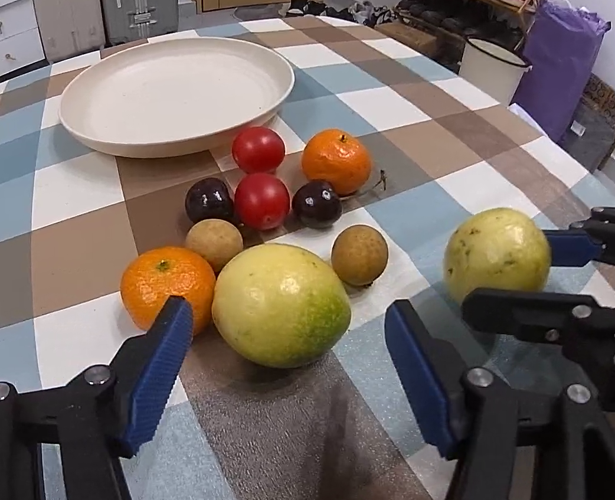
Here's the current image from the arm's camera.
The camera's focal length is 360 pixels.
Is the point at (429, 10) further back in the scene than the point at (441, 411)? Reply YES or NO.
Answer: YES
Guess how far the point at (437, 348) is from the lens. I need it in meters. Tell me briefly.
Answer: I'd say 0.091 metres.
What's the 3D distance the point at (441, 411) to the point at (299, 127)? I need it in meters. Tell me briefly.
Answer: Approximately 0.237 metres.
